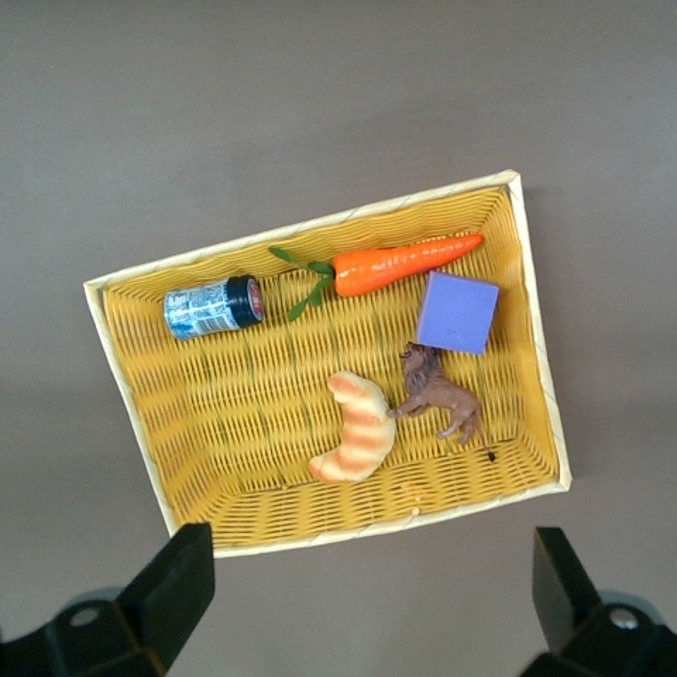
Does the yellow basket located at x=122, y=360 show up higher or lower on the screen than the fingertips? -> Higher
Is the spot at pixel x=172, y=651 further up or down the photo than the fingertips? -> Down
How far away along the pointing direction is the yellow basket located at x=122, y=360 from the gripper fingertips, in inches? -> 13 in
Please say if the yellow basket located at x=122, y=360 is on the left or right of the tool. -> Left
